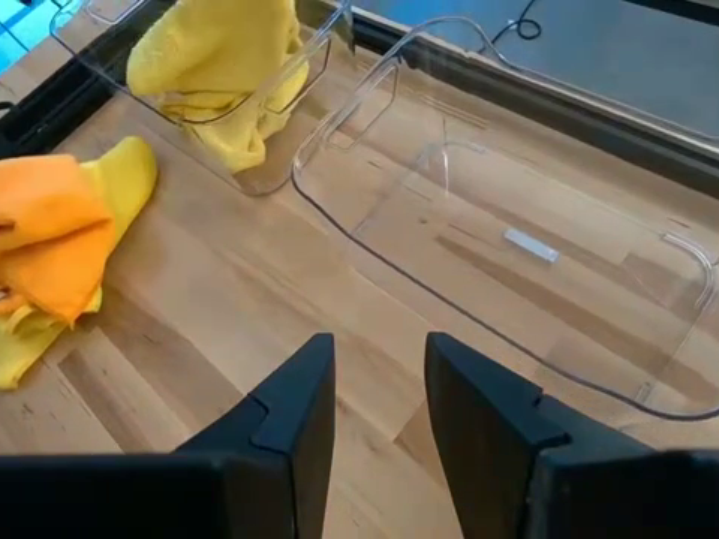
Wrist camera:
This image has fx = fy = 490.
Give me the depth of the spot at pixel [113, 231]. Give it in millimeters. 414 millimeters
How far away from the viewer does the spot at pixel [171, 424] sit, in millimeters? 351 millimeters
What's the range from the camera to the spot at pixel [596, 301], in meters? 0.338 meters
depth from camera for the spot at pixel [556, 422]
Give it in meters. 0.067 meters
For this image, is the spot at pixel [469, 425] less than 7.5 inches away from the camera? yes
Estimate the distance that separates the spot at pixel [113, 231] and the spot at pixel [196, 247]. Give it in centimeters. 7.4 centimeters
